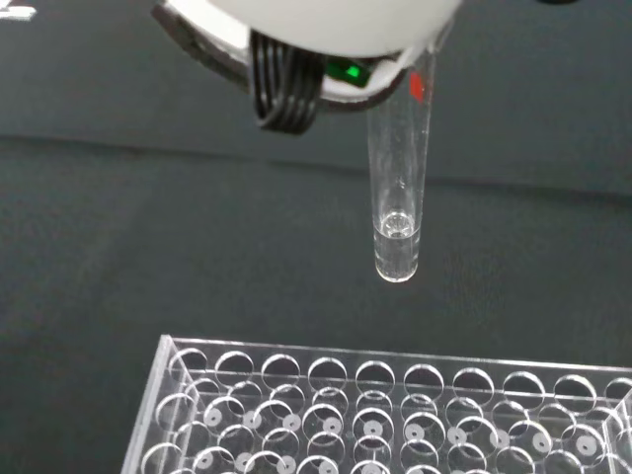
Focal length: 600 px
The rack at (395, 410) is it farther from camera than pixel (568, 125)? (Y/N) N
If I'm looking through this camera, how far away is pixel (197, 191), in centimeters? 48.2 centimeters
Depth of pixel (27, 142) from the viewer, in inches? 20.8 inches
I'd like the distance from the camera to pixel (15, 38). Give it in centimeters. 62.7 centimeters
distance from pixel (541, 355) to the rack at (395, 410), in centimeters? 10.2 centimeters
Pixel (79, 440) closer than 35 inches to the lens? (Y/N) Y
